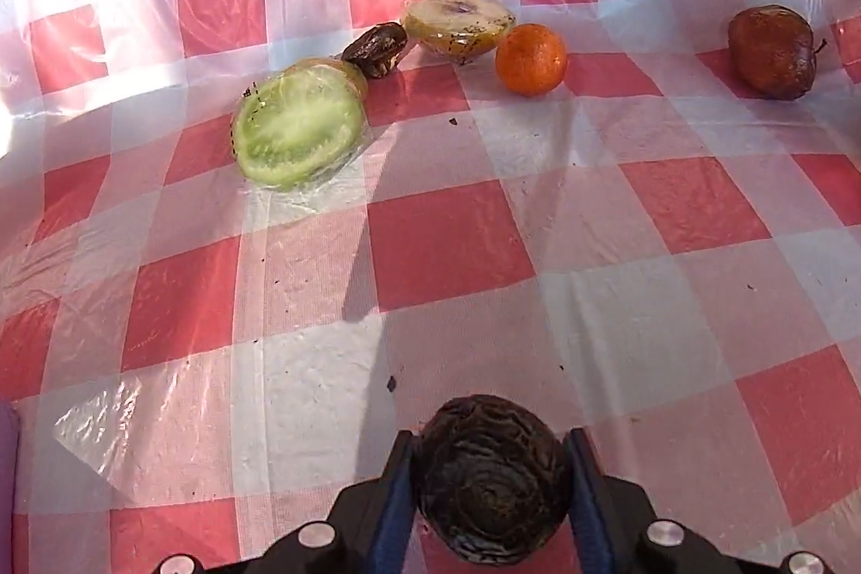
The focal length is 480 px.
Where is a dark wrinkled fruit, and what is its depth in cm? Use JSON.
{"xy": [489, 470], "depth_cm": 9.9}
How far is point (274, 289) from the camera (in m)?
0.17
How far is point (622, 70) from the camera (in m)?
0.26
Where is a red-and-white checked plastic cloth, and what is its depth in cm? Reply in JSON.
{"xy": [657, 256], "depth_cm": 17.9}
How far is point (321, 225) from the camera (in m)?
0.19
